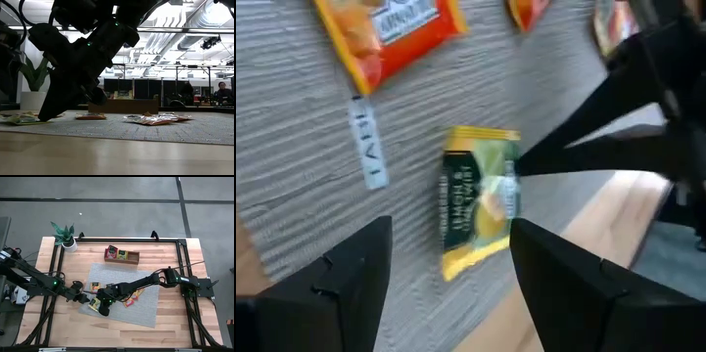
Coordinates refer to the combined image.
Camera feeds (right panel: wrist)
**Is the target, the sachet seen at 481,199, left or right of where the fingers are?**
right

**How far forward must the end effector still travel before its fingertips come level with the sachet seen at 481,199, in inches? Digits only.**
1.7

